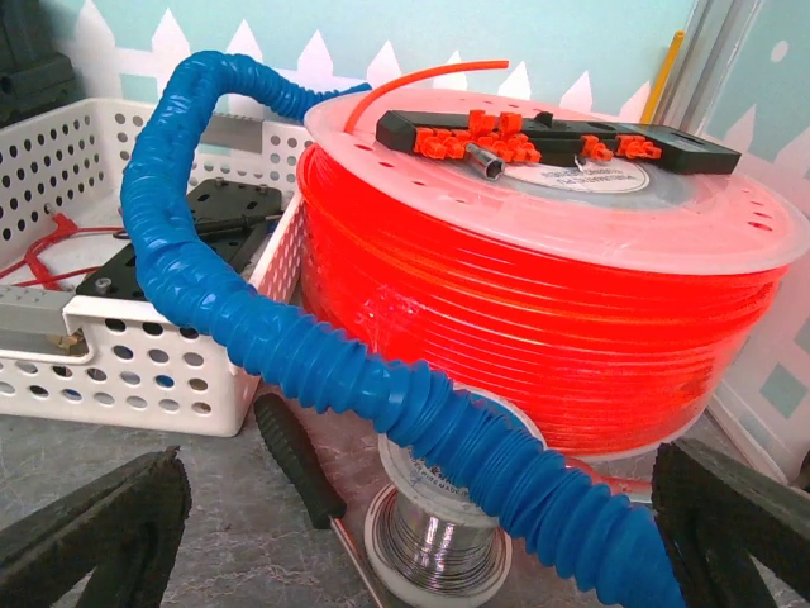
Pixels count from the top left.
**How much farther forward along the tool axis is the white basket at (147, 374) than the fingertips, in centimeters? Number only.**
10.0

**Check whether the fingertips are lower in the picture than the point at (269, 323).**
yes

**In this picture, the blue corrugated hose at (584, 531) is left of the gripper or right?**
right

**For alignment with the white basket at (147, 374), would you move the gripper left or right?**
left

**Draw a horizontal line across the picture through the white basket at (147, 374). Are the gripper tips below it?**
yes

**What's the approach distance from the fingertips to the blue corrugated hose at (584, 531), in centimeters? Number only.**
1.6

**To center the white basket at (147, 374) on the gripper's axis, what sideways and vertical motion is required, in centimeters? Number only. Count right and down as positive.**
-11.2, 4.9

